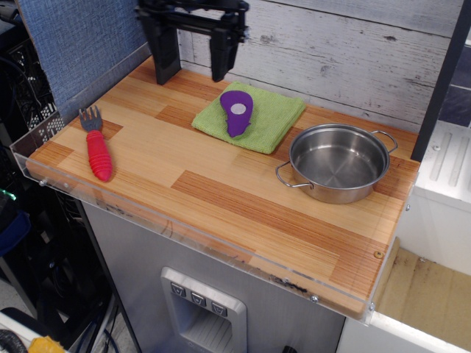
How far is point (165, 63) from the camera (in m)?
0.41
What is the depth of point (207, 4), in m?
0.35
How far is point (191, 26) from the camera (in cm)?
36.8
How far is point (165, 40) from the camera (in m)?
0.39
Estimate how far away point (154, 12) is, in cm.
37.3
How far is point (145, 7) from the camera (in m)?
0.38
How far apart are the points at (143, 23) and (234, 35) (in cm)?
8.0
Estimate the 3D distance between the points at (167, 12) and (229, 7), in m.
0.06
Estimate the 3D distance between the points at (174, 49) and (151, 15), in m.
0.05
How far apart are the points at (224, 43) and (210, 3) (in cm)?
3.1
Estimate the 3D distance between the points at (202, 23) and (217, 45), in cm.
2.3
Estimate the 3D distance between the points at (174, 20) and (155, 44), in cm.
2.8
